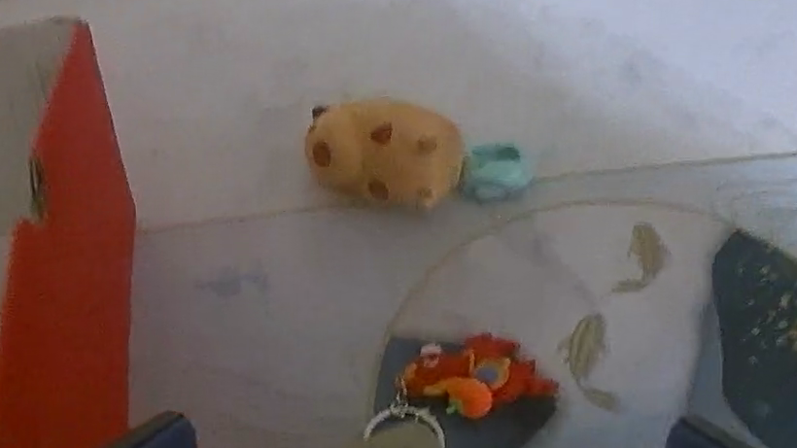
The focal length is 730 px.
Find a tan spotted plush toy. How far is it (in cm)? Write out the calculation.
Position in the image: (377, 154)
Endpoints: (305, 143), (463, 160)
Size in pixels = sqrt((463 - 305)^2 + (160 - 143)^2) = 159 px
Actual size ≈ 7.4 cm
Depth = focal length * actual size / size in pixels = 730 * 7.4 / 159 = 34.0 cm
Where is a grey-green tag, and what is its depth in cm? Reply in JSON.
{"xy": [418, 433], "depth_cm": 24.2}
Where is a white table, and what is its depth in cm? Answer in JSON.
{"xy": [645, 55], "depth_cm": 47.3}
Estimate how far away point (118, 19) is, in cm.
47.3
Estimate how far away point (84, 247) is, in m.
0.233
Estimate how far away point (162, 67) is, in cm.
43.1
